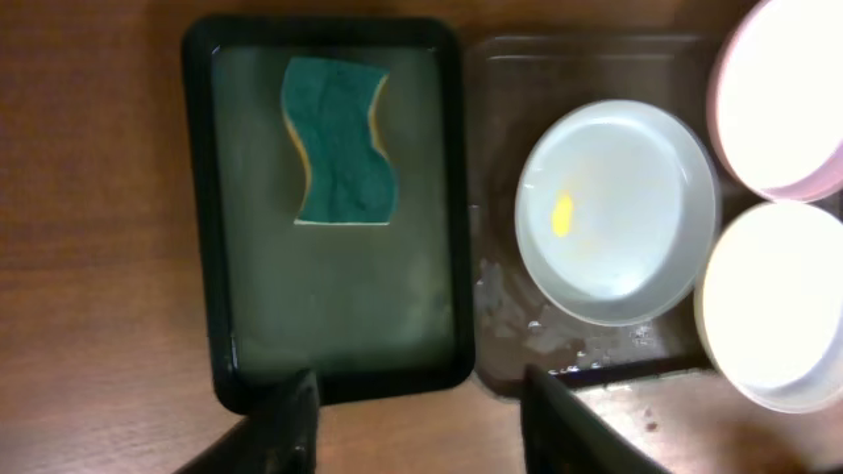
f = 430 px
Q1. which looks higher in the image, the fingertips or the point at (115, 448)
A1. the fingertips

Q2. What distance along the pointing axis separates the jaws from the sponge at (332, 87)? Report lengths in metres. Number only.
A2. 0.244

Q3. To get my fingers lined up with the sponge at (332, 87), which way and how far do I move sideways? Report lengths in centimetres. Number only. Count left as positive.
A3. 6.3

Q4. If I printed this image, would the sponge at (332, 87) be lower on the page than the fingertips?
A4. no

